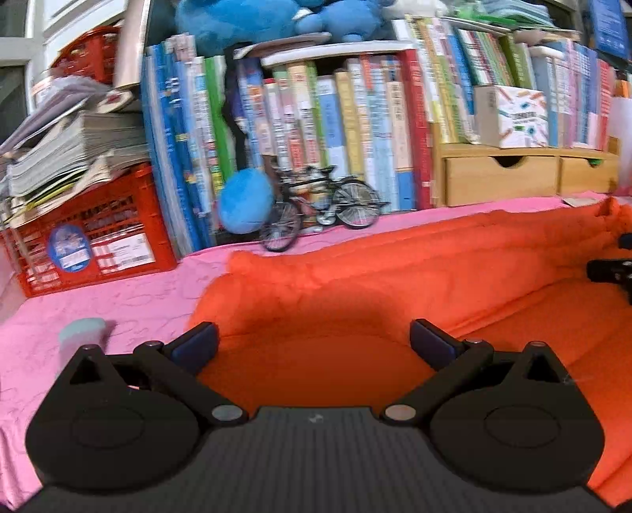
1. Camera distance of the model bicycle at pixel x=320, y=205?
0.381 metres
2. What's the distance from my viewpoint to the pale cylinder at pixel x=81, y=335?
0.207 metres
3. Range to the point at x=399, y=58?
0.311 metres
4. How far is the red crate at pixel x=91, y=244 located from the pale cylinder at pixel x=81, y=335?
0.180 metres
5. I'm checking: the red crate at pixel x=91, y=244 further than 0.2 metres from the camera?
yes
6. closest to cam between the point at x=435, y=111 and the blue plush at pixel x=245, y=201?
the blue plush at pixel x=245, y=201
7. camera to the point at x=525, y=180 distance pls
0.359 metres
